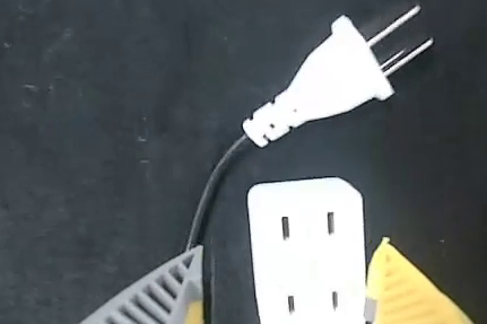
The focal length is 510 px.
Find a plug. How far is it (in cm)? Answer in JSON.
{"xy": [341, 76], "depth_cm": 12.8}
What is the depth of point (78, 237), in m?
0.152
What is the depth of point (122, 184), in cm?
14.9
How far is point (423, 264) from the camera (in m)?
0.156
